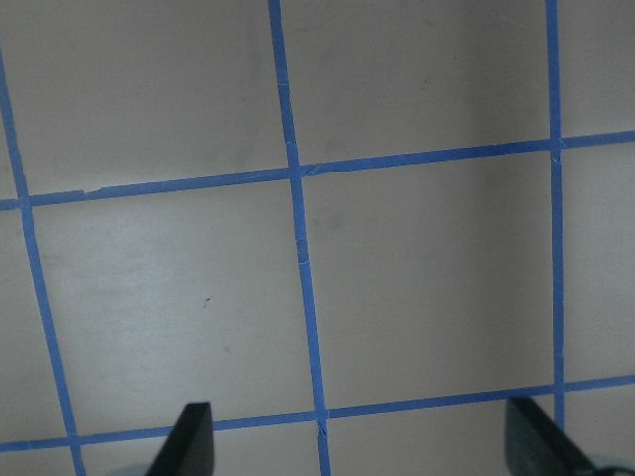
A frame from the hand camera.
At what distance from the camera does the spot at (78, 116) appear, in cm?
About 42.5 cm
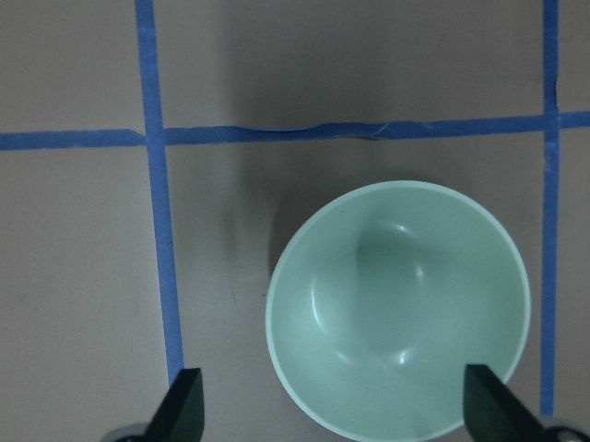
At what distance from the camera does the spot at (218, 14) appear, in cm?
About 22.5 cm
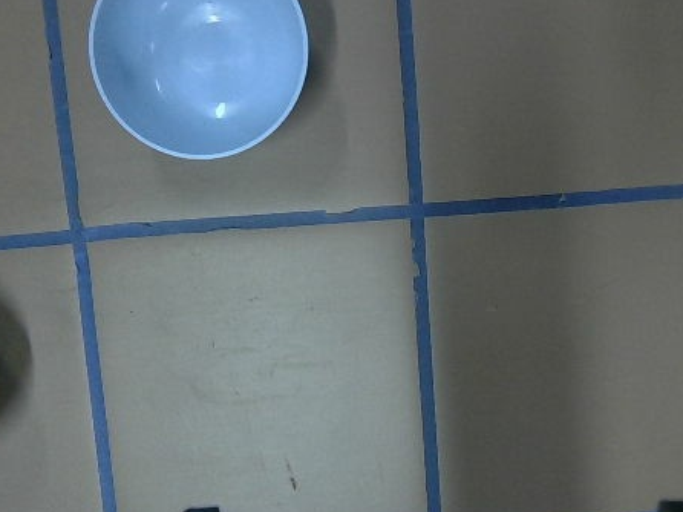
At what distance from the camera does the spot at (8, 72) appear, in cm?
About 50.8 cm
